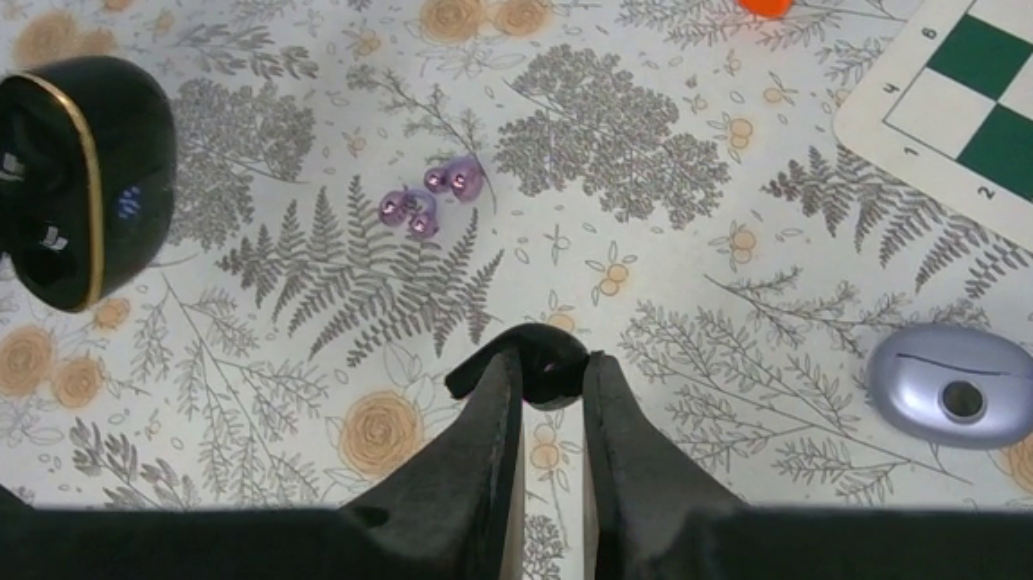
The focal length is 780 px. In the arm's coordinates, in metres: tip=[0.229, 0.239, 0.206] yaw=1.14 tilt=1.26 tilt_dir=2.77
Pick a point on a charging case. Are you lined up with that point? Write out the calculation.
Charging case: at (26, 171)
Spot straight below the gripper: (554, 373)
Gap right in the picture ~ -0.095 m
Gap up in the picture ~ 0.035 m
Picture right, in the arm's axes = (cos(yaw), sin(yaw)) = (cos(1.14), sin(1.14)) = (0.418, 0.909)
Picture up, in the arm's axes = (-sin(yaw), cos(yaw)) = (-0.909, 0.418)
Move = gap right * picture right + gap up * picture up = -0.095 * (0.418, 0.909) + 0.035 * (-0.909, 0.418) = (-0.072, -0.072) m
Target = tip + move = (0.229, 0.239) + (-0.072, -0.072) = (0.157, 0.167) m
Distance to move = sqrt((-0.072)**2 + (-0.072)**2) = 0.102 m
Lined up (within 0.02 m)? 0.102 >= 0.02, so no
